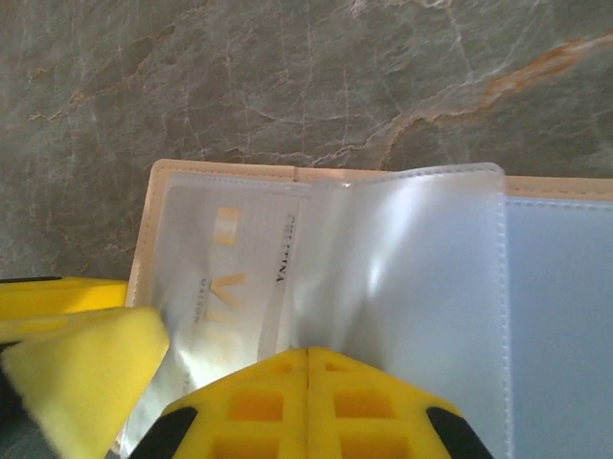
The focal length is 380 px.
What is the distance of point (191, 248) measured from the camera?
0.121 metres

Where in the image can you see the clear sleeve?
(421,249)

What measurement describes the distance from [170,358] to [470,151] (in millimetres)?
108

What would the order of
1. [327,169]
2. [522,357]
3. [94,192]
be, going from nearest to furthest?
1. [522,357]
2. [327,169]
3. [94,192]

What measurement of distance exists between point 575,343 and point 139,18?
0.198m

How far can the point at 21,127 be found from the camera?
212mm

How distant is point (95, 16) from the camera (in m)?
0.187

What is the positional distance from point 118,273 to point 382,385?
12.3 centimetres

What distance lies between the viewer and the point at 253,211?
113 mm

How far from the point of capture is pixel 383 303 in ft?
0.294

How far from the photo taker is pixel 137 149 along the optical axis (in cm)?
15.6

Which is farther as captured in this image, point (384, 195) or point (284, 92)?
point (284, 92)

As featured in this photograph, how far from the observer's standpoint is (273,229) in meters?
0.109

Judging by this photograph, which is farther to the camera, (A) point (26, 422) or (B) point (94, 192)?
(B) point (94, 192)

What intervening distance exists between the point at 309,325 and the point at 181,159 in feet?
0.272

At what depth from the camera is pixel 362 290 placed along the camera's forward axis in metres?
0.093

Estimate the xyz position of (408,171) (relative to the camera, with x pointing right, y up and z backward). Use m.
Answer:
(0.024, 0.014, -0.092)

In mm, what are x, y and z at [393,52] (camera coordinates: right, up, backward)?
(23, 49, -104)
